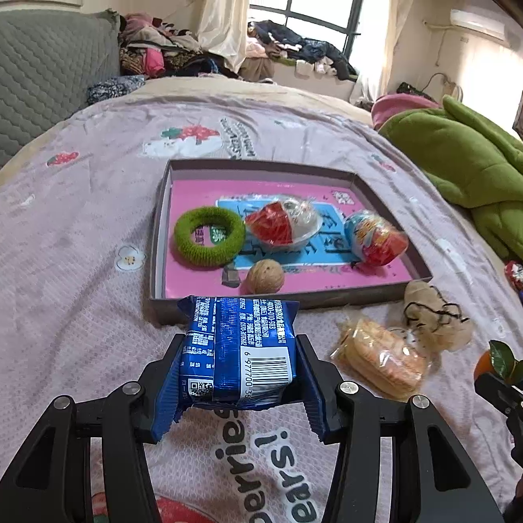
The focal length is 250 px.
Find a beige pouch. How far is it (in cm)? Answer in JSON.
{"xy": [436, 318], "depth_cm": 15.3}
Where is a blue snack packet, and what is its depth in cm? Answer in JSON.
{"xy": [237, 354], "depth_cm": 10.2}
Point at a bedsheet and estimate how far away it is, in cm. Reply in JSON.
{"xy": [46, 258], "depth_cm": 20.6}
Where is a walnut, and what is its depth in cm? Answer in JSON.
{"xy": [265, 276], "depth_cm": 20.4}
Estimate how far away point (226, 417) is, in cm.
15.2
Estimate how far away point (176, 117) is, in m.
0.49
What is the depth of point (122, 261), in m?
0.22
